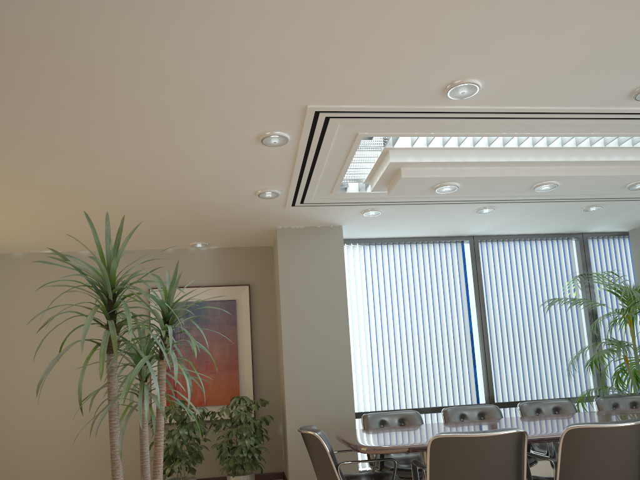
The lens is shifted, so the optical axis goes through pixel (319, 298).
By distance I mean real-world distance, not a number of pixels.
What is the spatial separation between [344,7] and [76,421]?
5938mm

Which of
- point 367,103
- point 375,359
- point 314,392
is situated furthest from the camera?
point 375,359

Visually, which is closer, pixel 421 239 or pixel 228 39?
pixel 228 39

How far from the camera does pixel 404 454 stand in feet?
18.0

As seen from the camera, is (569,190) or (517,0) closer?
(517,0)

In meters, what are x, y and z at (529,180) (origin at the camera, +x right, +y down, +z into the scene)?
(1.85, -1.04, 4.86)

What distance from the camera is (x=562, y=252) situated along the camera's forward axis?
25.7 ft

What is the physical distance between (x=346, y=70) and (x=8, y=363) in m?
5.76

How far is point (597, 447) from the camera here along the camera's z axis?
3515 millimetres

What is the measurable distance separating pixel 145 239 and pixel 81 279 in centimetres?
111

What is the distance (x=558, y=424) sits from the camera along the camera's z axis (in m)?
4.51

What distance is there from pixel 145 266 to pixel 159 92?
161 inches

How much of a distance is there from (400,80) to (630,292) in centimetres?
425

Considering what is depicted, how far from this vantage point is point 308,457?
619 cm

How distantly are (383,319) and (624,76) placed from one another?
430 centimetres

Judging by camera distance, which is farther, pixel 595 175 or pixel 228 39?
pixel 595 175

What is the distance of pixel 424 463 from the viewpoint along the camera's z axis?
14.7 ft

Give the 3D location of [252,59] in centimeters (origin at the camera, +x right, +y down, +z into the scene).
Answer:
(-38, -135, 310)

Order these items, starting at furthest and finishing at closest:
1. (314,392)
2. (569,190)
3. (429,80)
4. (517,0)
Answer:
(314,392) > (569,190) > (429,80) > (517,0)

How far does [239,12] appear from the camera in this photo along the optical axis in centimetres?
270

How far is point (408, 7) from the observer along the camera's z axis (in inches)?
108

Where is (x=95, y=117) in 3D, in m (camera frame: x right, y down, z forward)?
(-1.49, -1.20, 3.66)

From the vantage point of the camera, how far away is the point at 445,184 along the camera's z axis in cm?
480
